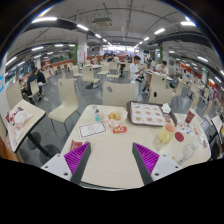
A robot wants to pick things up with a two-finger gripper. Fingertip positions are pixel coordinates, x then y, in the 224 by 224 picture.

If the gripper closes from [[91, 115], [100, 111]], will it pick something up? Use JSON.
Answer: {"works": true}

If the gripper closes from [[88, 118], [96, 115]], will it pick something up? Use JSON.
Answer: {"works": false, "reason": "finger_hits_object"}

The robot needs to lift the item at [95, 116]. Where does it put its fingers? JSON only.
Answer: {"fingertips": [[93, 112], [100, 113]]}

